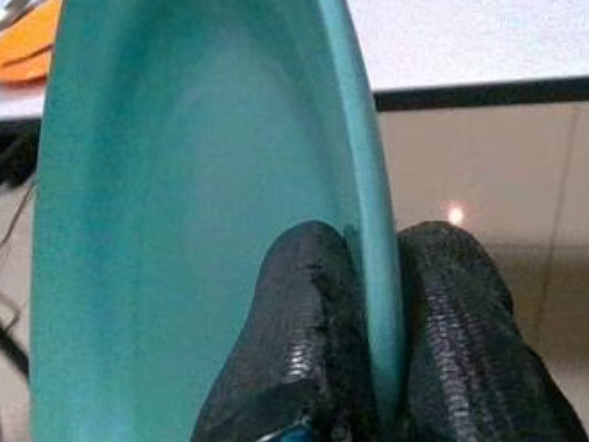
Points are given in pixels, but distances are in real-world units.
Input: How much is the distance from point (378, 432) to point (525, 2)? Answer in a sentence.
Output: The real-world distance between point (378, 432) and point (525, 2) is approximately 0.351 metres.
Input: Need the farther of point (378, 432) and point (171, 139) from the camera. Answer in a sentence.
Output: Of the two, point (378, 432) and point (171, 139), the farther is point (171, 139).
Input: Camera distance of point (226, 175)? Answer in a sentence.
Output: Point (226, 175) is at a depth of 0.157 metres.
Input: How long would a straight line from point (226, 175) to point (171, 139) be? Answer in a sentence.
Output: Point (171, 139) lies at a distance from point (226, 175) of about 0.033 metres.
